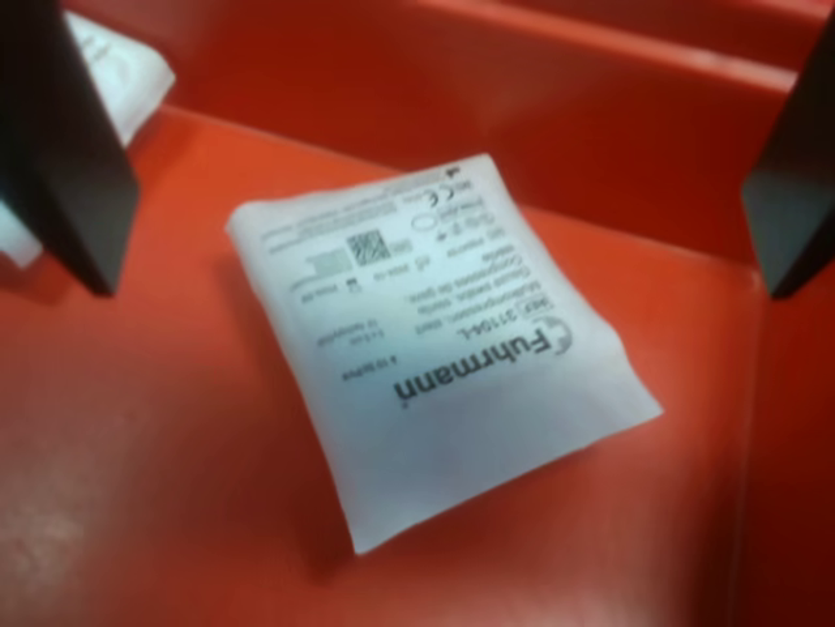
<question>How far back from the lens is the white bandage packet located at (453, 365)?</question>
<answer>17.0 centimeters</answer>
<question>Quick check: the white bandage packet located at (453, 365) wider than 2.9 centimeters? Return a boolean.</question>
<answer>true</answer>
